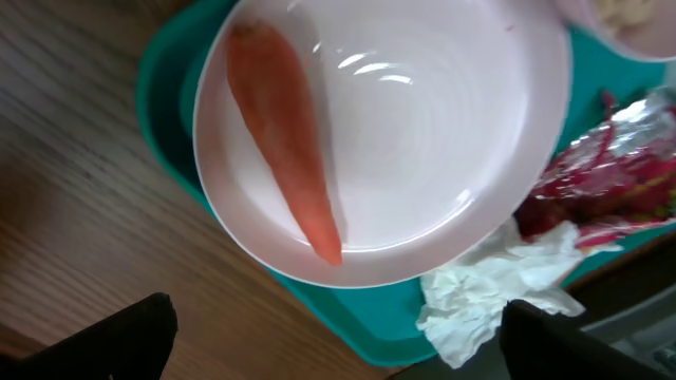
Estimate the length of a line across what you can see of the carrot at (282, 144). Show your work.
Actual size ≈ 2.7 cm
Opposite edges: (262, 153), (318, 130)
Apparent size = sqrt((318 - 262)^2 + (153 - 130)^2) = 61 px
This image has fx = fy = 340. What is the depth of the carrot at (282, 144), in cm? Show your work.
Distance = focal length * actual size / apparent size = 340 * 2.7 / 61 = 15.0 cm
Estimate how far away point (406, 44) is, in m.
0.16
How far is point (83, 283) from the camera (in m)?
0.20
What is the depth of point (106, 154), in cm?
16.2
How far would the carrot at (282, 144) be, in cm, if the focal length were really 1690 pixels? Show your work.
Distance = focal length * actual size / apparent size = 1690 * 2.7 / 61 = 74.8 cm
